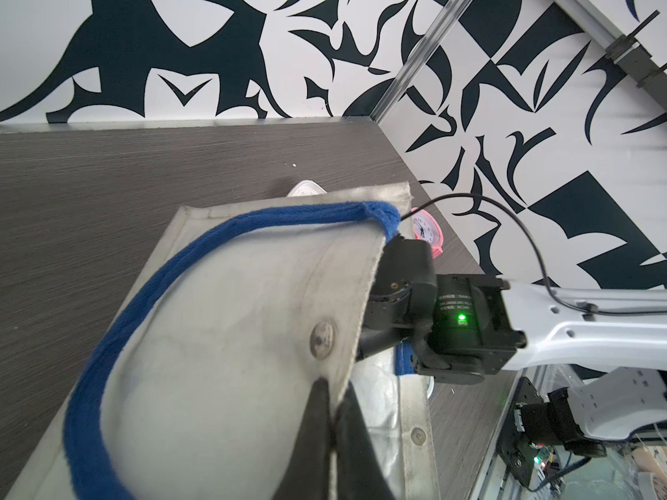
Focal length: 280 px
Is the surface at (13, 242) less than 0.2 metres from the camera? no
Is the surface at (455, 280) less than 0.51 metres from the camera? yes
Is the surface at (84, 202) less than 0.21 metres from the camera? no
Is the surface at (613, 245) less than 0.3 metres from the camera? no
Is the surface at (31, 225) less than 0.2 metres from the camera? no
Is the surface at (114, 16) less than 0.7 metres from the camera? yes
